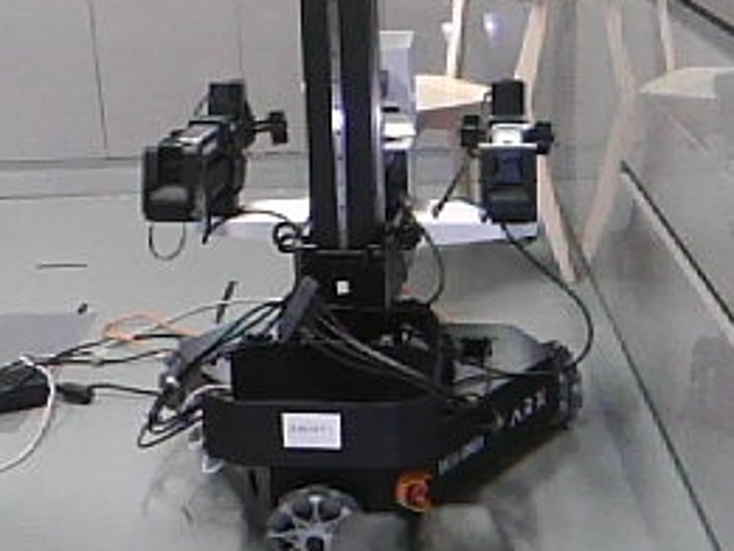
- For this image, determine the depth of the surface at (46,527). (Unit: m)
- 2.15 m.
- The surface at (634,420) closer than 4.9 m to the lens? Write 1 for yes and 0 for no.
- 1
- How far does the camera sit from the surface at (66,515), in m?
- 2.18 m.
